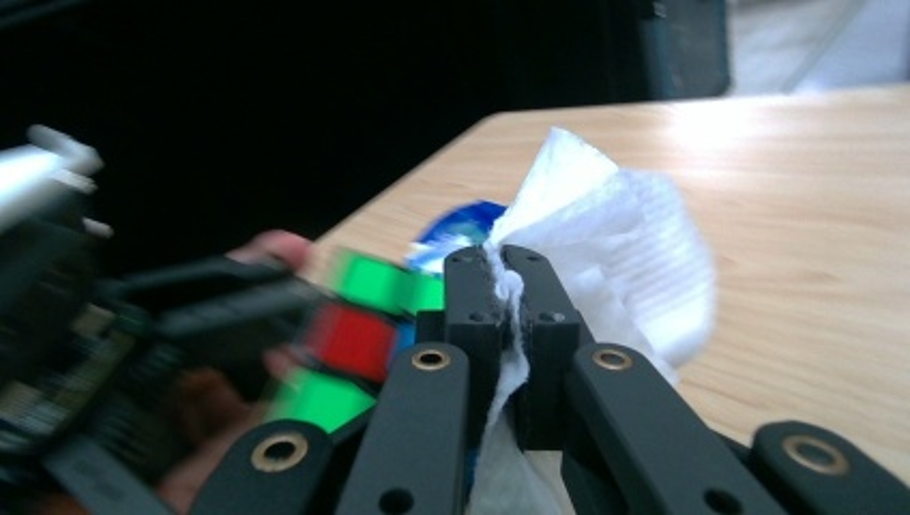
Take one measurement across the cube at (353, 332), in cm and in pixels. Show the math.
Physical size ≈ 1.6 cm
Edge pixels: (341, 369), (361, 310)
Size in pixels = √((361 − 341)² + (369 − 310)²) = 62 px
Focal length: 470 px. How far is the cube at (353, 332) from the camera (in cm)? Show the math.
Distance from the camera = focal length × physical size ÷ size in pixels = 470 × 1.6 ÷ 62 = 12.1 cm
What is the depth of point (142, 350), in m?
0.141
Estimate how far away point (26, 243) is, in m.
0.118
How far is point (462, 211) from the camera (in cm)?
40.1
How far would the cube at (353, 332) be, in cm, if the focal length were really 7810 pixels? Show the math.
Distance from the camera = focal length × physical size ÷ size in pixels = 7810 × 1.6 ÷ 62 = 201.5 cm
